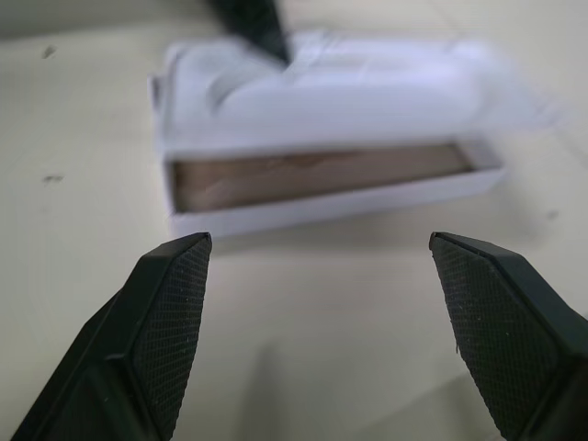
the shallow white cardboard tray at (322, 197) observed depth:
0.181 m
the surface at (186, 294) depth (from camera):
0.079 m
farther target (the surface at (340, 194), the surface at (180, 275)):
The surface at (340, 194)
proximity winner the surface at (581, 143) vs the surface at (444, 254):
The surface at (444, 254)
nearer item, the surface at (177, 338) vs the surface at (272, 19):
The surface at (177, 338)
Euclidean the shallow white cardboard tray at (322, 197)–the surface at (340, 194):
0.011 m
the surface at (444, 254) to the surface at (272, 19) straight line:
0.134 m
